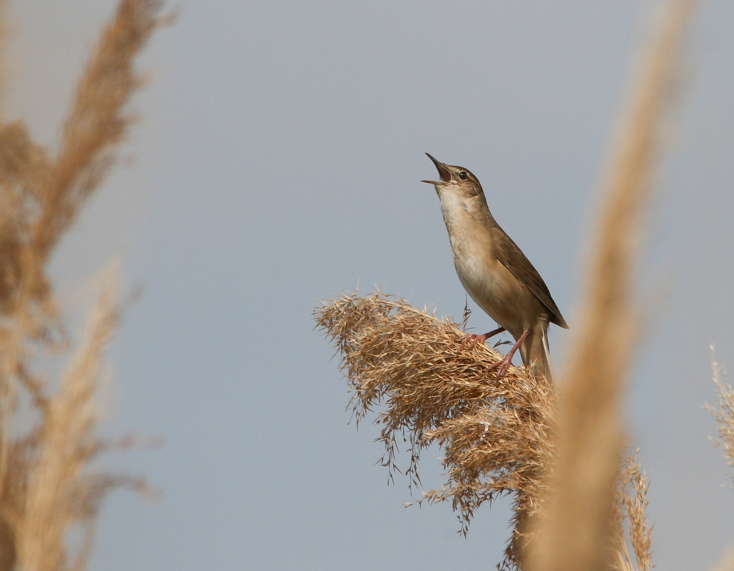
What depth would a depth sensor at the camera report for the bird near (496, 271)? Report lengths in cm. Digits only. Answer: 55.3
